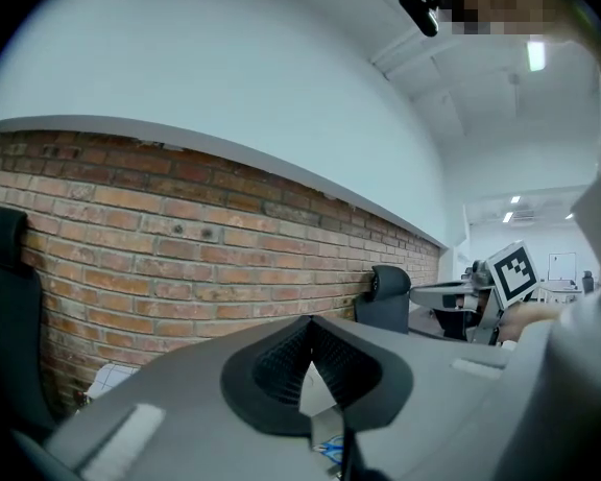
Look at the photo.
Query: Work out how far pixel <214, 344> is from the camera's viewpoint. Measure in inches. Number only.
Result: 2.6
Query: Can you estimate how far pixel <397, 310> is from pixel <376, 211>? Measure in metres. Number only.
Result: 0.567
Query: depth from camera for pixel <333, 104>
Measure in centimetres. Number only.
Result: 51.9
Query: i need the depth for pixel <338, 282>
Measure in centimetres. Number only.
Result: 68.7
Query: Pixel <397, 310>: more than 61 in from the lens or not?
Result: nope
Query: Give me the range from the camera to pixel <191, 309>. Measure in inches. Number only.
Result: 15.6
